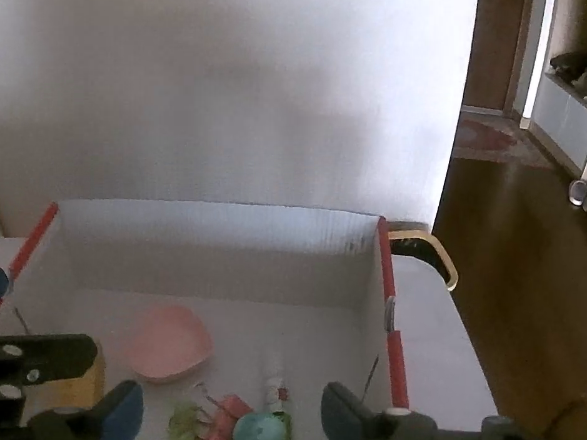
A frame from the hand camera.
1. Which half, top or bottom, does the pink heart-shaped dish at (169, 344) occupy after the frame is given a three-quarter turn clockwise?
bottom
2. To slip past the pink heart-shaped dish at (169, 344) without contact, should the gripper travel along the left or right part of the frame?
right
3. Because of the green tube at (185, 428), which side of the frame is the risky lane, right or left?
left
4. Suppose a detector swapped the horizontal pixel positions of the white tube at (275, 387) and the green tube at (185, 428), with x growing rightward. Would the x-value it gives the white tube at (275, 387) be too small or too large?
too small
